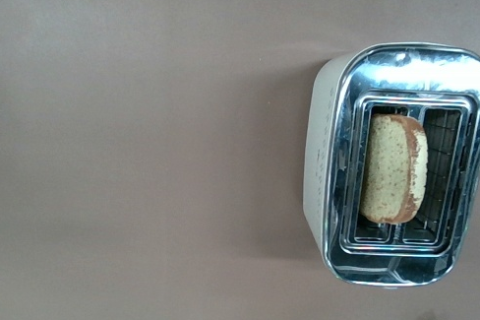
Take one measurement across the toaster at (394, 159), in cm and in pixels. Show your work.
Actual size ~ 24.5 cm
Opposite edges: (380, 284), (408, 43)
Size in the image = sqrt((408 - 380)**2 + (284 - 43)**2) = 243 px
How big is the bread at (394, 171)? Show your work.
Actual size ~ 10.1 cm
Opposite edges: (389, 223), (401, 115)
Size in the image = sqrt((401 - 389)**2 + (223 - 115)**2) = 109 px
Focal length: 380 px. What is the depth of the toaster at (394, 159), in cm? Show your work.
Depth = focal length * actual size / size in the image = 380 * 24.5 / 243 = 38.3 cm
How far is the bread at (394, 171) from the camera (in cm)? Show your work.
Depth = focal length * actual size / size in the image = 380 * 10.1 / 109 = 35.2 cm
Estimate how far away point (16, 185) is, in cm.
56.0
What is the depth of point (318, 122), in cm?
44.6
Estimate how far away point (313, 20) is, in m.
0.50
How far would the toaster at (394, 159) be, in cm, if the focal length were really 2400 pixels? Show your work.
Depth = focal length * actual size / size in the image = 2400 * 24.5 / 243 = 242.0 cm
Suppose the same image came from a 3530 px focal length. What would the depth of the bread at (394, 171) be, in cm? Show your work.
Depth = focal length * actual size / size in the image = 3530 * 10.1 / 109 = 327.1 cm
